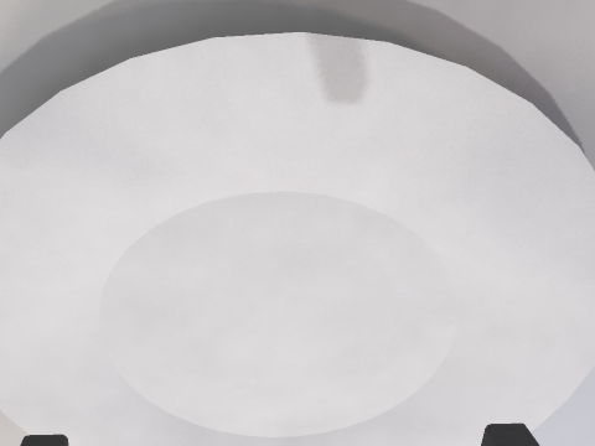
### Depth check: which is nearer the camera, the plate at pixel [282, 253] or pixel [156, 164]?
Pixel [156, 164]

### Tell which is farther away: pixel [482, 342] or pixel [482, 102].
Pixel [482, 342]

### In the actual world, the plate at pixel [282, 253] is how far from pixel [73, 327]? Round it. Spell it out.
Nine centimetres

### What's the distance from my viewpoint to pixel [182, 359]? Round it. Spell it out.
Twenty-two centimetres

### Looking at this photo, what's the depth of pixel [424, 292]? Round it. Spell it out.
Twenty centimetres

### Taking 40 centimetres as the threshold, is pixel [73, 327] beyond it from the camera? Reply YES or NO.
NO

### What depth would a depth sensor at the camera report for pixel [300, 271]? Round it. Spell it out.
Nineteen centimetres

